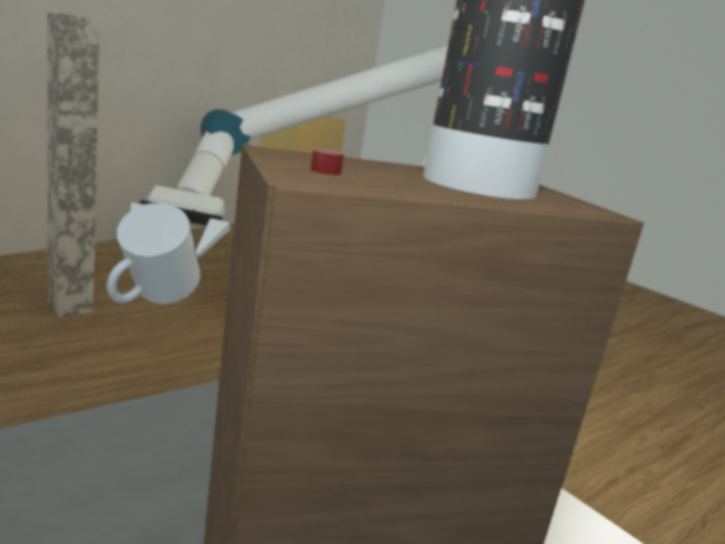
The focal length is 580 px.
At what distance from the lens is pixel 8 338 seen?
2.352 meters

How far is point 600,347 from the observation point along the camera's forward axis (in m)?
0.424

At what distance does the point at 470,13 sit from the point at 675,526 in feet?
6.803

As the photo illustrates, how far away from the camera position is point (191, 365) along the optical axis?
2395 millimetres

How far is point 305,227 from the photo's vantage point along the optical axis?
32.9cm

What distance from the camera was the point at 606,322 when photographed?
418 mm

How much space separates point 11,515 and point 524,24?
0.731 m

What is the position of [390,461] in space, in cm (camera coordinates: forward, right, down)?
(40.6, 1.9, 13.2)

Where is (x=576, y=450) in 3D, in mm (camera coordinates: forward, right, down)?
(2265, 825, 689)

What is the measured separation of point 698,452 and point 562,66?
251.2cm

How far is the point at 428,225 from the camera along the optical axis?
351 mm

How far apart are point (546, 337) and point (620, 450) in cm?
220.8

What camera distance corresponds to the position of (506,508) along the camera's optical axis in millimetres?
454

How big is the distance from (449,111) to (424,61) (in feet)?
1.423

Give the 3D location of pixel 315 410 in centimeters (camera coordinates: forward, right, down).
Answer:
(37.4, -3.0, 8.9)

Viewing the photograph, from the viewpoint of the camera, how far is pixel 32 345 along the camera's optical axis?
233.2 centimetres

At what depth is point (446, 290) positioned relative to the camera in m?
0.371
